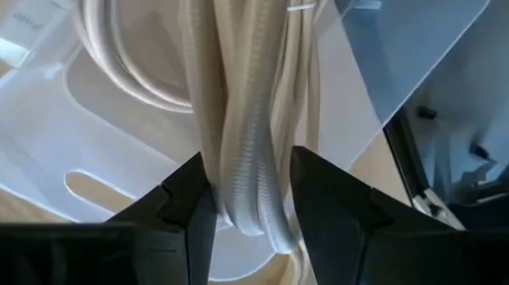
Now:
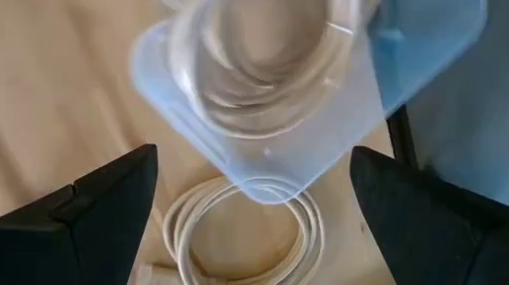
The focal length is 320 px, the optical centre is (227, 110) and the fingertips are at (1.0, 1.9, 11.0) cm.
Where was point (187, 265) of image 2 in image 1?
out of view
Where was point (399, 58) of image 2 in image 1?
[385, 40]
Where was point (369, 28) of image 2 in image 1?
out of view
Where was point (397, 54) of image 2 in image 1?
[381, 31]
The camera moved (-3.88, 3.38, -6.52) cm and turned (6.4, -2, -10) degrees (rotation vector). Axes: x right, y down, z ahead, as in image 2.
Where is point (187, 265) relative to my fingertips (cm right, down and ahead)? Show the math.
Same point in image 1: out of view, so can't triangulate
Estimated depth ≈ 29.5 cm
Right of the camera = (x - centre x) × depth / focal length = (187 - 227) × 29.5 / 320 = -3.7 cm
Down from the camera = (y - centre y) × depth / focal length = (265 - 110) × 29.5 / 320 = 14.3 cm
From the fingertips = (right, down, depth) - fingertips = (-3.7, 14.3, 29.5) - (1.0, 1.9, 11.0) = (-4.7, 12.4, 18.5) cm
Is that point where the fingertips would close? no
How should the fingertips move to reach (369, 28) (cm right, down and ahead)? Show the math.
Same point in image 1: out of view, so can't triangulate
Estimated depth ≈ 26.9 cm
Right of the camera = (x - centre x) × depth / focal length = (369 - 227) × 26.9 / 320 = 11.9 cm
Down from the camera = (y - centre y) × depth / focal length = (28 - 110) × 26.9 / 320 = -6.9 cm
From the fingertips = (right, down, depth) - fingertips = (11.9, -6.9, 26.9) - (1.0, 1.9, 11.0) = (10.9, -8.8, 15.9) cm
Is that point where the fingertips would close? no
